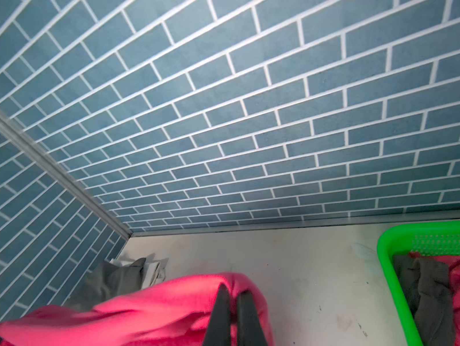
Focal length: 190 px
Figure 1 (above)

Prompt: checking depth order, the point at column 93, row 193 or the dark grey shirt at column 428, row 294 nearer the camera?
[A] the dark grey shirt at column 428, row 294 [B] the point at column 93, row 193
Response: [A]

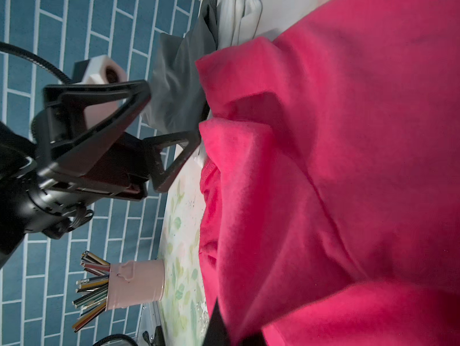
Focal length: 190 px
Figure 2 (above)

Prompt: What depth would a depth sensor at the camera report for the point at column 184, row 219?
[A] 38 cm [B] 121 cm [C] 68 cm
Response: [A]

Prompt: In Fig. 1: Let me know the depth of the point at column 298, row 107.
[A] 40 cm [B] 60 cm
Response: [A]

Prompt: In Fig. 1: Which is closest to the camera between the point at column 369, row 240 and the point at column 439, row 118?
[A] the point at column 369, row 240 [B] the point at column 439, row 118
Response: [B]

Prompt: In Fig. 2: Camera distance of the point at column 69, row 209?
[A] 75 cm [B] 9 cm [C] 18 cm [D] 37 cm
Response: [C]

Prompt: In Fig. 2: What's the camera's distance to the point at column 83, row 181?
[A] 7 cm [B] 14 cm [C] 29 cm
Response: [B]

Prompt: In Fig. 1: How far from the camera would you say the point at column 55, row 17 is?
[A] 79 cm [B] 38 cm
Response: [B]

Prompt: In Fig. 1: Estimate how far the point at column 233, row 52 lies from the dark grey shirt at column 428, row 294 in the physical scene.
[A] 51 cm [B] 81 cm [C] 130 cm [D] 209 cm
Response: [A]

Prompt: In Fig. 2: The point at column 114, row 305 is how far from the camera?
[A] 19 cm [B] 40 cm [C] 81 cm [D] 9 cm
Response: [B]

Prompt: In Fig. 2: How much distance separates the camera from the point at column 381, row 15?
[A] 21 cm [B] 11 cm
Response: [B]

